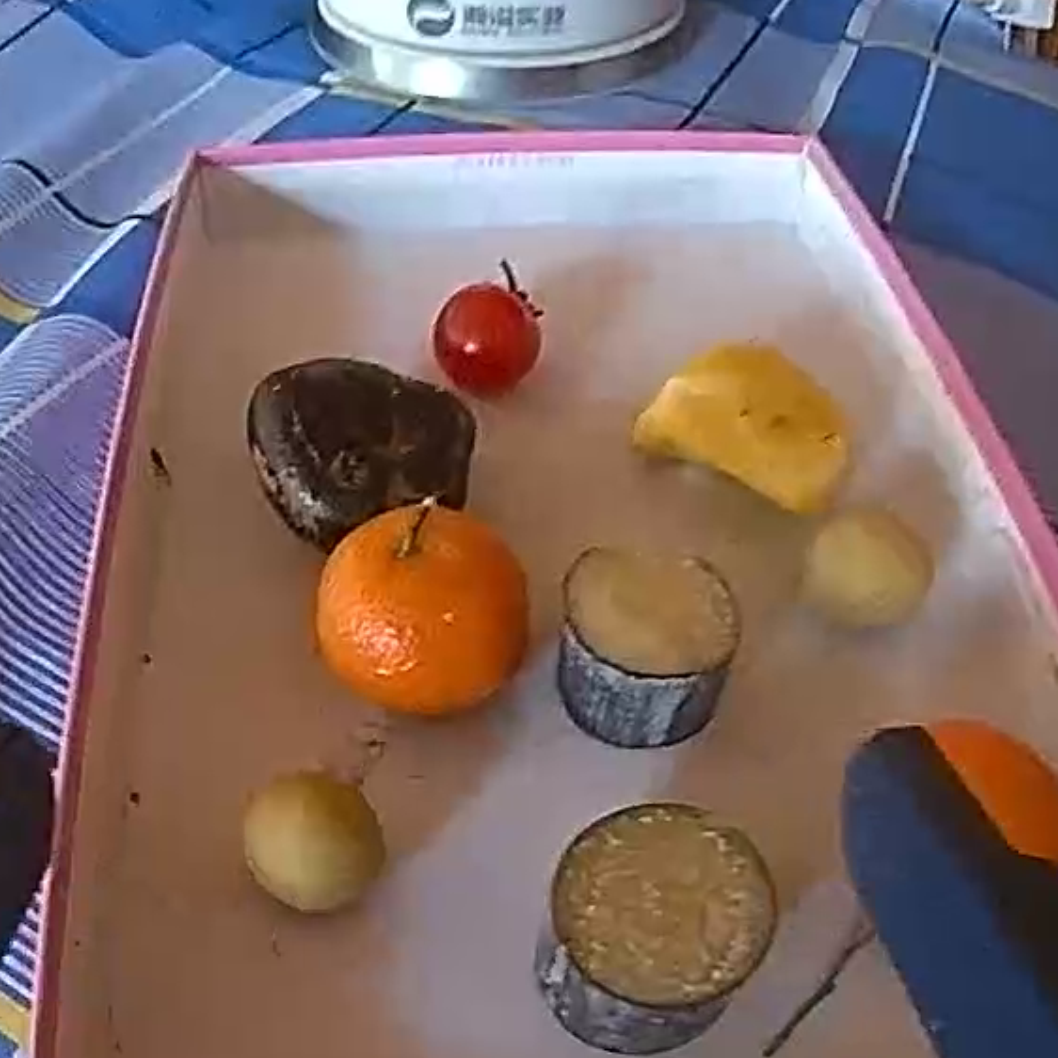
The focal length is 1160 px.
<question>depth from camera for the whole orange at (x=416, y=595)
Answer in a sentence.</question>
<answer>Along the camera's viewing axis, the whole orange at (x=416, y=595) is 197 mm out.</answer>
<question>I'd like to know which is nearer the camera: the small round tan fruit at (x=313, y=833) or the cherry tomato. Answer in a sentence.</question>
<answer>Looking at the small round tan fruit at (x=313, y=833) and the cherry tomato, the camera sits closer to the small round tan fruit.</answer>
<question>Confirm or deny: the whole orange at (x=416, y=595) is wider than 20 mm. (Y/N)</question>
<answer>Y</answer>
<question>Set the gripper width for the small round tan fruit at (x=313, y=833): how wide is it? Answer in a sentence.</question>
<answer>The true width of the small round tan fruit at (x=313, y=833) is 23 mm.</answer>
